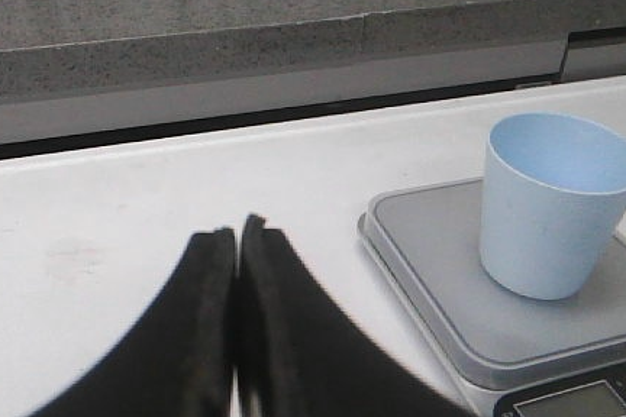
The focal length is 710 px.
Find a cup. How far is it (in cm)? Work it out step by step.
Pixel: (526, 242)
Opposite edges: (501, 285), (584, 119)
Span in pixels = sqrt((584 - 501)^2 + (285 - 119)^2) = 186 px
Real span ≈ 10.1 cm
Distance from the camera = focal length * real span / span in pixels = 710 * 10.1 / 186 = 38.6 cm
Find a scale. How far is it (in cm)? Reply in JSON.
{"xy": [587, 372], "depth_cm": 37.0}
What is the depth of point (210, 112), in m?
0.602
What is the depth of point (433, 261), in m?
0.416
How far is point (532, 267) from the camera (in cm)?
37.6
